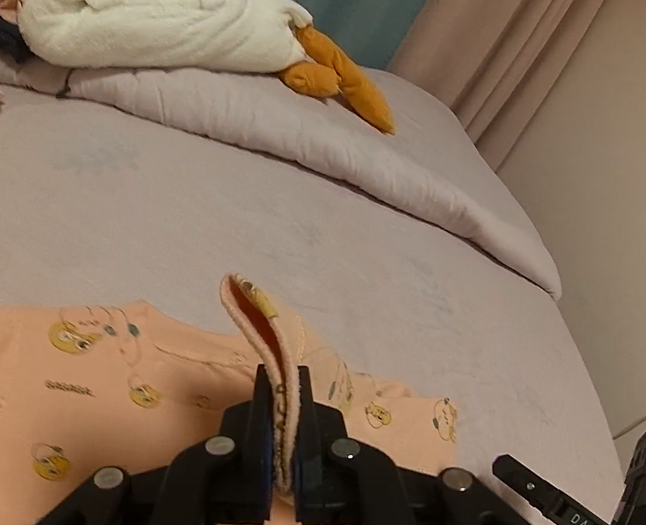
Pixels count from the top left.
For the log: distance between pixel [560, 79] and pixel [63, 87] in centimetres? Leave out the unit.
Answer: 175.5
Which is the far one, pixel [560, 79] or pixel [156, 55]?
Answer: pixel [560, 79]
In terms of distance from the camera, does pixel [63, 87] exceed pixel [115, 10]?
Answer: yes
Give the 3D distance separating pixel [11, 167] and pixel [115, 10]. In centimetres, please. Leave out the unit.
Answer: 25.6
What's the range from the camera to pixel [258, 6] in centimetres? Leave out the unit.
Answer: 49.3
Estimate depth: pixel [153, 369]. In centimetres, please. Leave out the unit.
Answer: 22.2
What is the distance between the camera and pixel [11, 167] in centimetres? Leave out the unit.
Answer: 27.1
